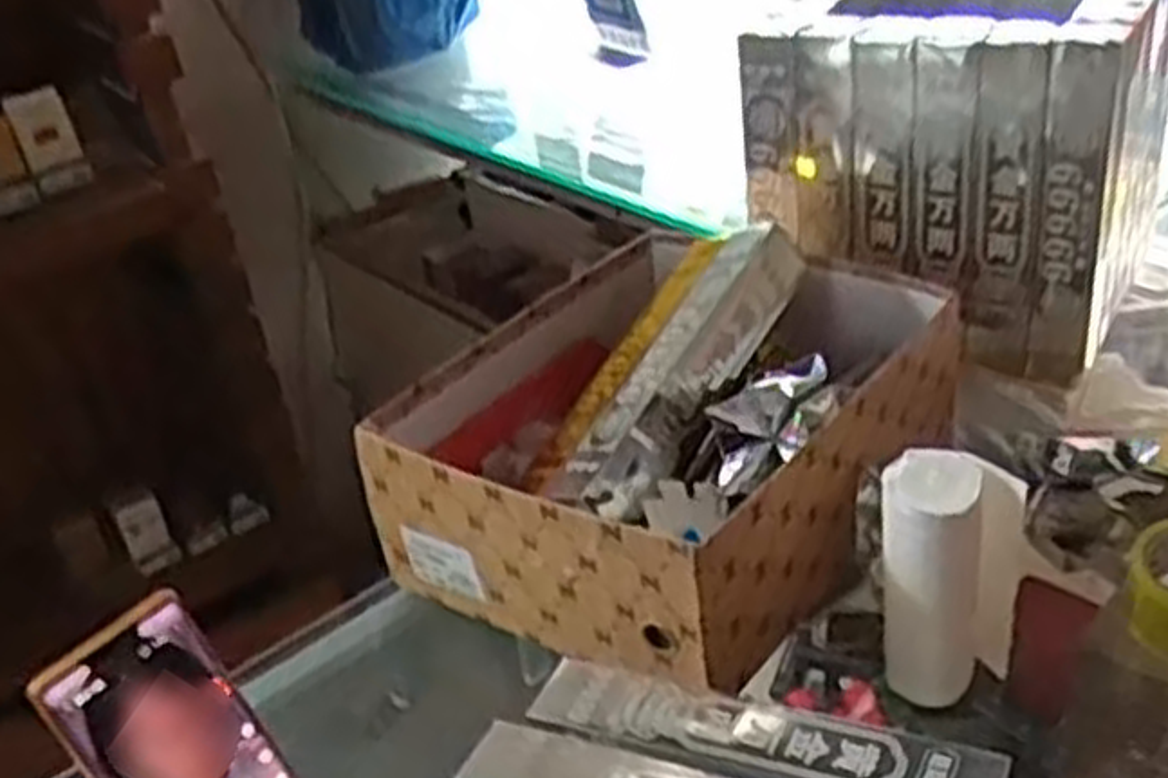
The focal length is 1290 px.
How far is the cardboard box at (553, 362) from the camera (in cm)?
78.8
